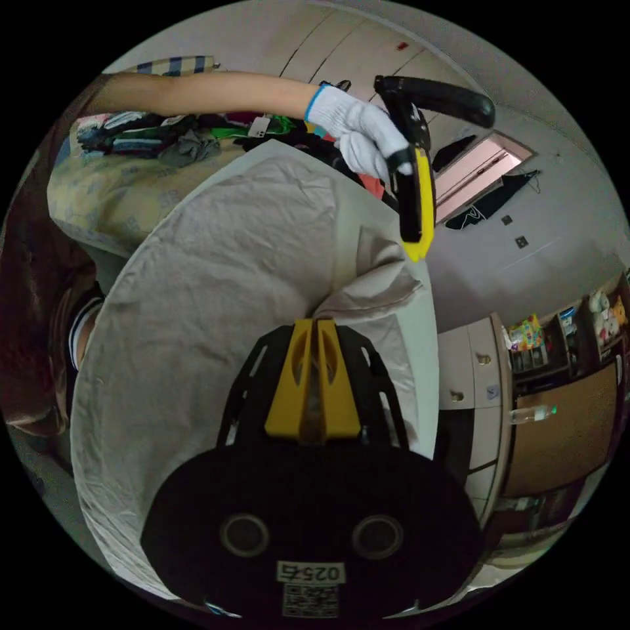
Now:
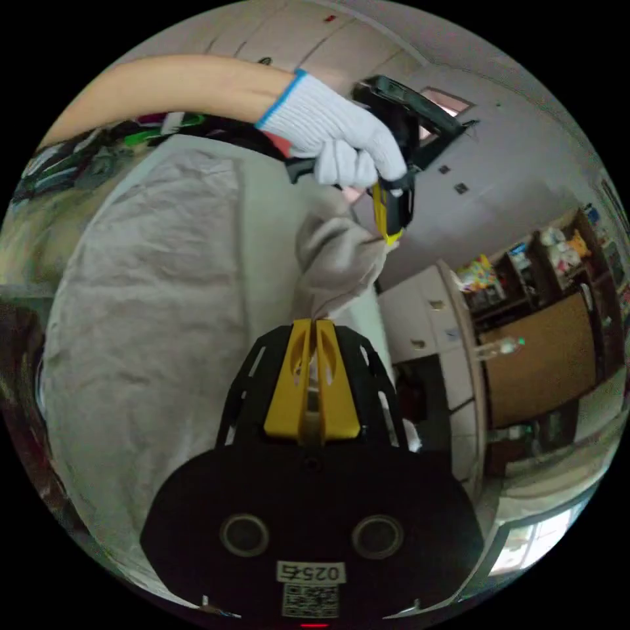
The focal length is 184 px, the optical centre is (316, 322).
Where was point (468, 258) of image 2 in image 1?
[520, 315]
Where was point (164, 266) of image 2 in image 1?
[264, 259]
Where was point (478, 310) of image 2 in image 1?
[521, 372]
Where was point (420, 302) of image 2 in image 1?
[467, 353]
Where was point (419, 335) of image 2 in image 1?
[460, 387]
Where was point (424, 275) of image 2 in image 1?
[477, 326]
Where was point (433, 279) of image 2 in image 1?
[485, 331]
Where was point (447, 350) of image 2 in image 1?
[483, 407]
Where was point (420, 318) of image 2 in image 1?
[464, 369]
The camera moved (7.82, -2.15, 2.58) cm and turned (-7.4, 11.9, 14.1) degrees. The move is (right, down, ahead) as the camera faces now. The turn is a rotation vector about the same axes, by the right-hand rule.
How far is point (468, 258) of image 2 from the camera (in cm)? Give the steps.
Same point in image 1: (520, 315)
Lens distortion: too large to triangulate
Depth ≈ 124.3 cm
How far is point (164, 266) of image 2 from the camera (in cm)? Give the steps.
Same point in image 1: (264, 259)
Lens distortion: too large to triangulate
Depth ≈ 25.1 cm
